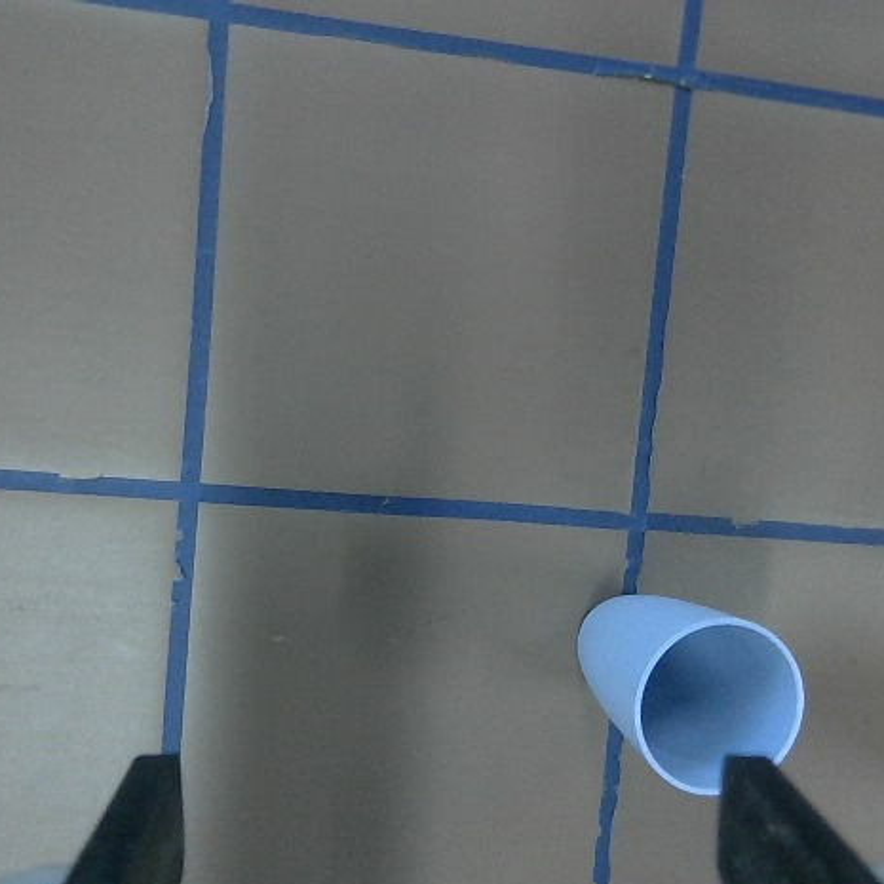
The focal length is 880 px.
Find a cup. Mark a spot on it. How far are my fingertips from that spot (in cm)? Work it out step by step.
Where the fingertips would meet: pixel (444, 775), depth ≈ 16.0 cm
Cup: pixel (698, 683), depth ≈ 46.0 cm
Ahead = object depth - fingertip depth = 46.0 - 16.0 = 30.0 cm
Right of the fingertips ≈ 15.6 cm
Down from the fingertips ≈ 5.9 cm
Total distance = sqrt(ahead^2 + right^2 + down^2) = sqrt(30.0^2 + 15.6^2 + 5.9^2) = 34.3 cm
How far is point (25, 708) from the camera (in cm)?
44.8
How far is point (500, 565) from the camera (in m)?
0.475
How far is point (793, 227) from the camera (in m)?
0.483
